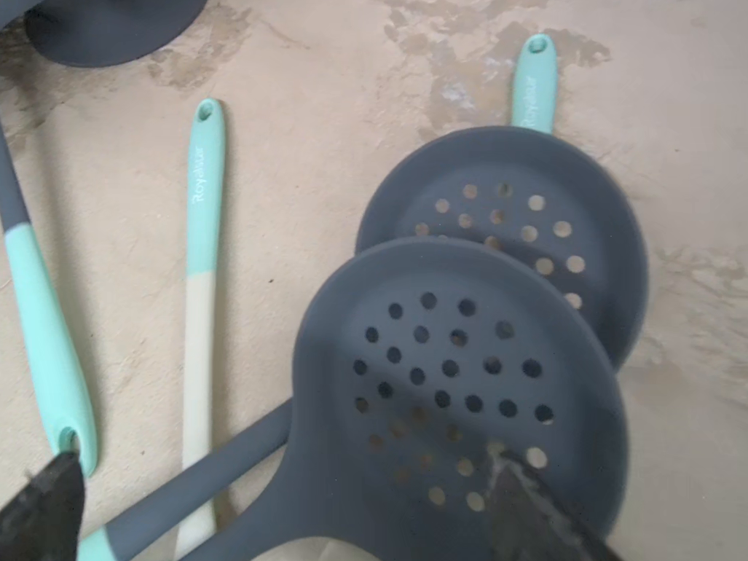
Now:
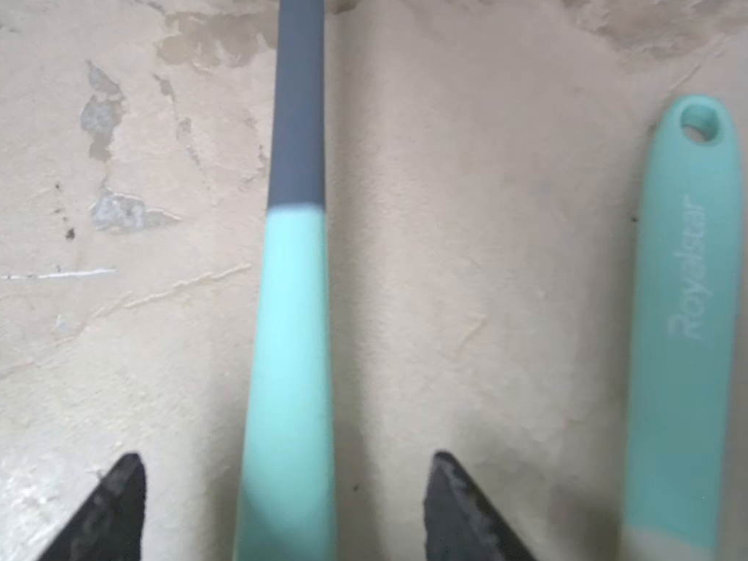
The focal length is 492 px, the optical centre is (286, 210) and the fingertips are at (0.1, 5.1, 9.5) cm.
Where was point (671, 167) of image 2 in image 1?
[193, 136]
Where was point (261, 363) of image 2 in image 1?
[19, 299]
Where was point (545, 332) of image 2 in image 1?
[163, 231]
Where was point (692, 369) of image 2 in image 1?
[201, 212]
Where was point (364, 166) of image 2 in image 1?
[66, 198]
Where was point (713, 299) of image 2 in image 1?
[208, 182]
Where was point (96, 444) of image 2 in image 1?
out of view
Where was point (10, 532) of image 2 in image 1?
out of view
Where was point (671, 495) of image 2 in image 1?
[198, 259]
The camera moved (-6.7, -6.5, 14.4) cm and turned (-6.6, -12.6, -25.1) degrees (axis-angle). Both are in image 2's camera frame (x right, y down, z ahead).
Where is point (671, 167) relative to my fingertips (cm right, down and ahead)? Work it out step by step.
Same point in image 1: (193, 136)
Lens distortion: small
Without the rotation = (193, 136) rotated by (6.6, 12.6, 25.1) degrees = (351, 70)
Shift in x = 351 − 671 = -320 px
Pixels from centre = 351 − 286 = 65 px
Depth = (focal length × move right − pixels from centre × move ahead) / shift = (492 × (-6.7) − 65 × 14.4) / (-320) = (-3296.4 − 936) / (-320) = -4232.4 / (-320) = 13.2 cm
Right of the camera = (x − centre x) × depth / focal length = (671 − 286) × 13.2 / 492 = 10.3 cm
Down from the camera = (y − centre y) × depth / focal length = (167 − 210) × 13.2 / 492 = -1.2 cm
Offset = (right, down, depth) − fingertips = (10.3, -1.2, 13.2) − (0.1, 5.1, 9.5) = (10.2, -6.3, 3.7) cm
Between the fingers? no
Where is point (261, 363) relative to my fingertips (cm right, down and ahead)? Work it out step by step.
Same point in image 1: (19, 299)
Lens distortion: small
Without the rotation = (19, 299) rotated by (6.6, 12.6, 25.1) degrees = (144, 150)
Shift in y = 150 − 363 = -213 px
Pixels from centre = 150 − 210 = -60 px
Depth = (focal length × move down − pixels from centre × move ahead) / shift = (492 × (-6.5) − (-60) × 14.4) / (-213) = (-3198 − (-864)) / (-213) = -2334 / (-213) = 11.0 cm
Right of the camera ≈ -0.6 cm
Down from the camera ≈ 3.2 cm
Offset = (right, down, depth) − fingertips = (-0.6, 3.2, 11.0) − (0.1, 5.1, 9.5) = (-0.7, -1.9, 1.5) cm
Between the fingers? no
